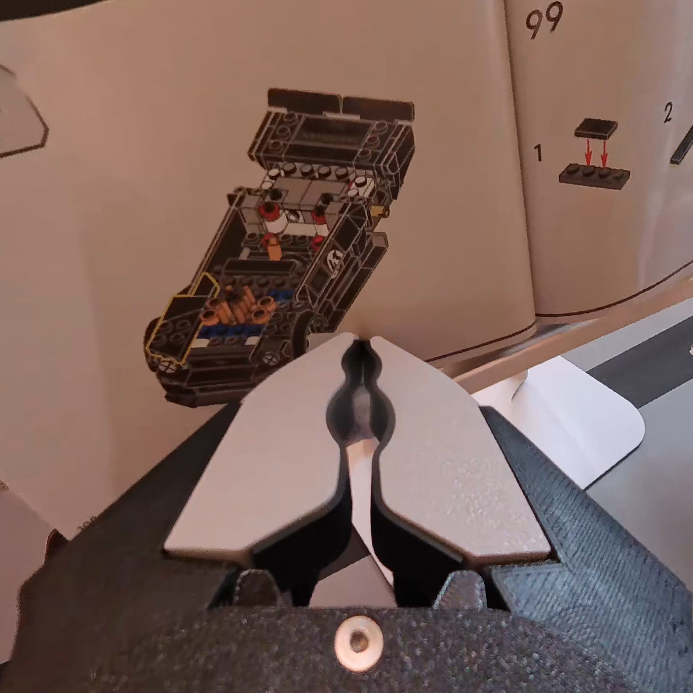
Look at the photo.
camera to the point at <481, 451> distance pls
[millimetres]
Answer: About 80 mm
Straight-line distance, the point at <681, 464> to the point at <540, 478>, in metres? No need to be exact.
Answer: About 0.28 m
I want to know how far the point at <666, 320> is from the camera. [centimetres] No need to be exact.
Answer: About 35 cm
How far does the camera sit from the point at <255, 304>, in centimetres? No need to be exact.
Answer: About 12 cm
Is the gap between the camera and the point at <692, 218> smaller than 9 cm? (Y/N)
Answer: N
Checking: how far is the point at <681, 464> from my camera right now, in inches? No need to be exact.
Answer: About 10 in
